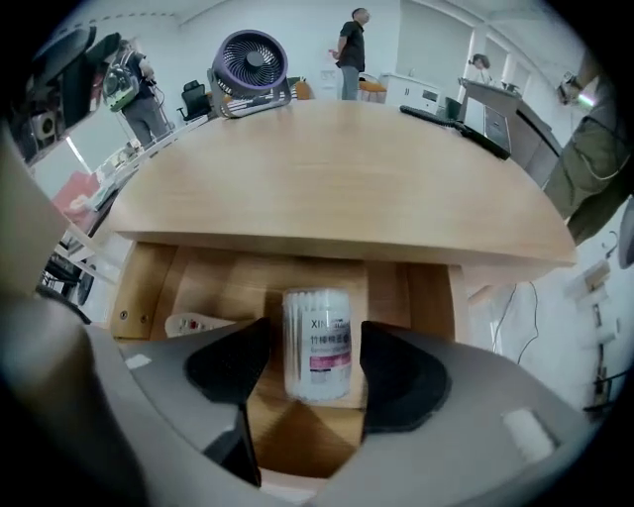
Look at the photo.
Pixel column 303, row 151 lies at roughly 9.8 centimeters from the camera.
